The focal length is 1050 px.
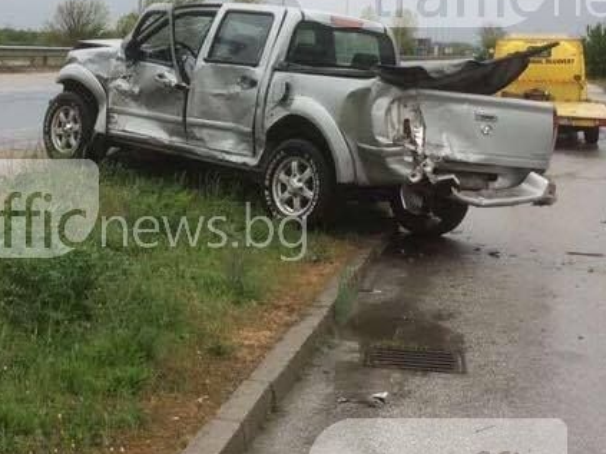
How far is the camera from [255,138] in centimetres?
930

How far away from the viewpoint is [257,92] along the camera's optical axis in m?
9.22

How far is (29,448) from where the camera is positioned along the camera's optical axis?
418 centimetres

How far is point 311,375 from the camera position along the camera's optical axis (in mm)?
5998

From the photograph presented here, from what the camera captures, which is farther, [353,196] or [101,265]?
[353,196]

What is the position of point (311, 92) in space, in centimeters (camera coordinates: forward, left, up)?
(888, -7, 115)

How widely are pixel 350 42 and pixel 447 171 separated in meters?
1.70

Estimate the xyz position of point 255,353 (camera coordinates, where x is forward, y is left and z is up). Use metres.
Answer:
(5.94, 0.27, -0.70)

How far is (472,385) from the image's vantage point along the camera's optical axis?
5.95m

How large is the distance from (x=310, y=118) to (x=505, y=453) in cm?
439

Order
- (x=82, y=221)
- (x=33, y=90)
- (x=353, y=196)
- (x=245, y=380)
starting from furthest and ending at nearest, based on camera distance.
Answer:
(x=33, y=90) → (x=353, y=196) → (x=82, y=221) → (x=245, y=380)

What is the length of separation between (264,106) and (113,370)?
4.49 meters

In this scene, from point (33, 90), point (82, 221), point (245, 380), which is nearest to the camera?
point (245, 380)

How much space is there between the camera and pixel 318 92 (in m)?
8.83

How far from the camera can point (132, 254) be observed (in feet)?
23.7

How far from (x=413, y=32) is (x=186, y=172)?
37.3m

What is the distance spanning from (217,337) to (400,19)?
121ft

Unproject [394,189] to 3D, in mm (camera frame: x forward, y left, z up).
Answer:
(8957, -776, 322)

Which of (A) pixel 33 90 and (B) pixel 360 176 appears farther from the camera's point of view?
(A) pixel 33 90

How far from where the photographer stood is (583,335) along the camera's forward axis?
710cm

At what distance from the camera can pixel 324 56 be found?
9.49 meters

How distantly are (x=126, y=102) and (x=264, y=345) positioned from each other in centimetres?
476
